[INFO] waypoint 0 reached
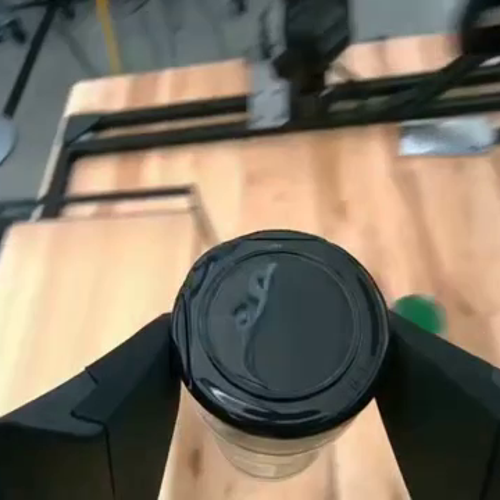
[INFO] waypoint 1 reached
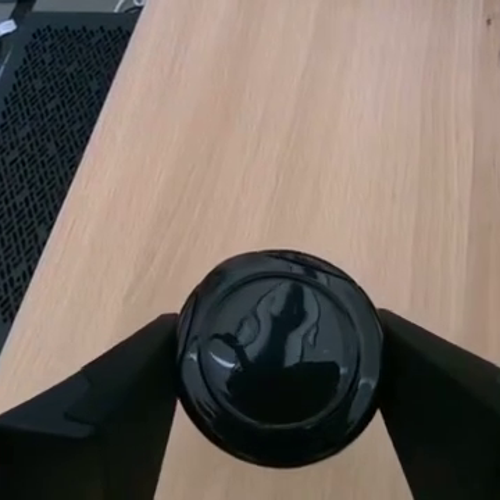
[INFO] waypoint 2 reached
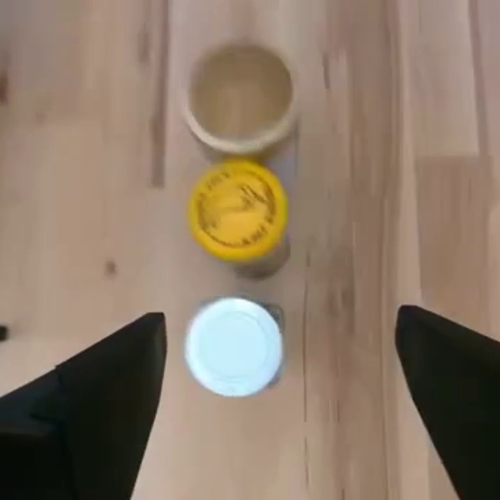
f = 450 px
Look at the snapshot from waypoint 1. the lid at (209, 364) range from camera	9 centimeters.
